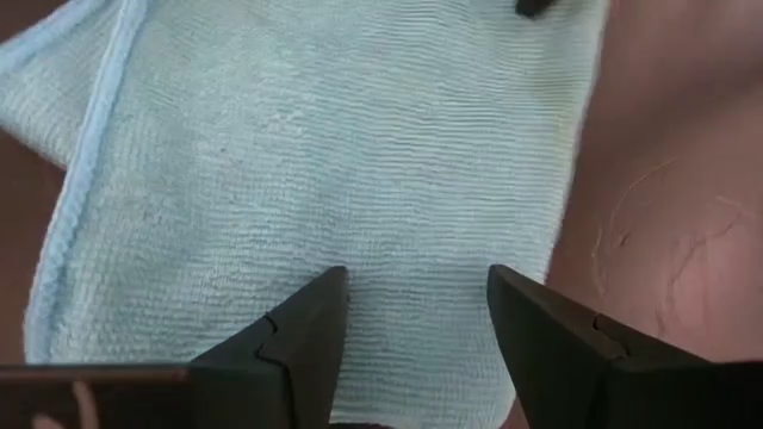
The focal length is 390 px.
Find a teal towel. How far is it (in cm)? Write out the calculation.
Location: (334, 155)
Endpoints: (53, 214), (563, 214)
Span in the image = 563 - 53 = 510 px
Physical span: about 16.0 cm
Distance from the camera = focal length * physical span / span in the image = 390 * 16.0 / 510 = 12.2 cm
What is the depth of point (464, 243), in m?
0.13
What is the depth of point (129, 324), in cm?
10.4
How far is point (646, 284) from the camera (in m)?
0.15
